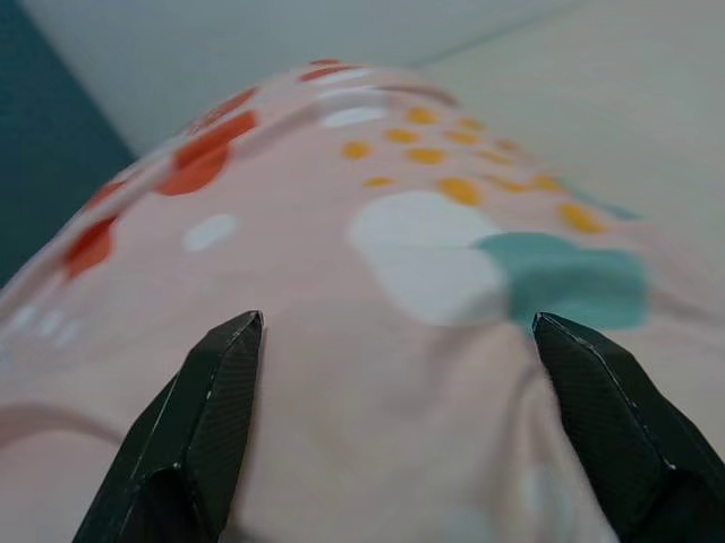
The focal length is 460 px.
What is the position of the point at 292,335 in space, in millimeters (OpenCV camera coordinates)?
(-17, 18, 112)

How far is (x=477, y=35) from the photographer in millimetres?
845

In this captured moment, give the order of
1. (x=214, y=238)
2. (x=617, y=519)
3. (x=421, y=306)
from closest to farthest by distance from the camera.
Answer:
(x=617, y=519), (x=421, y=306), (x=214, y=238)

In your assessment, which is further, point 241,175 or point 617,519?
point 241,175

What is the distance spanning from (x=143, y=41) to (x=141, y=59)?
0.03 m

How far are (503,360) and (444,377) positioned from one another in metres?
0.01

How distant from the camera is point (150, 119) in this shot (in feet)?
3.06

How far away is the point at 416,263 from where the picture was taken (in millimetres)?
121

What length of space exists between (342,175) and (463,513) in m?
0.12

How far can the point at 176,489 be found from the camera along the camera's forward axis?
0.07m

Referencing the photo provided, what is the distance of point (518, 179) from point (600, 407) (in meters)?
0.10

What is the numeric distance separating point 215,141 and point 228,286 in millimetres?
122

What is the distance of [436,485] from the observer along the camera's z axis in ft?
0.28

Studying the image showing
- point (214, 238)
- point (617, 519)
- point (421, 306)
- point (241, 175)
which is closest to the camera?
point (617, 519)

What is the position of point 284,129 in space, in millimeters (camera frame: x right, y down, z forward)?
(-36, -63, 217)

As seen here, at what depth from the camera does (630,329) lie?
0.12 m

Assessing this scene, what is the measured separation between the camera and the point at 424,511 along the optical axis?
84 mm

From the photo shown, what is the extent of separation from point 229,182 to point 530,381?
0.15m

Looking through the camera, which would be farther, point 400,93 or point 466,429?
point 400,93

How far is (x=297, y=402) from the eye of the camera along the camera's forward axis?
0.326 ft

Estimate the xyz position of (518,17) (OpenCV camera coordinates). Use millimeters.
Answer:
(286, -448, 833)

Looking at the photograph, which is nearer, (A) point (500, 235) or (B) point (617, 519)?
(B) point (617, 519)

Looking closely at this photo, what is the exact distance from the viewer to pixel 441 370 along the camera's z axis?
98 mm
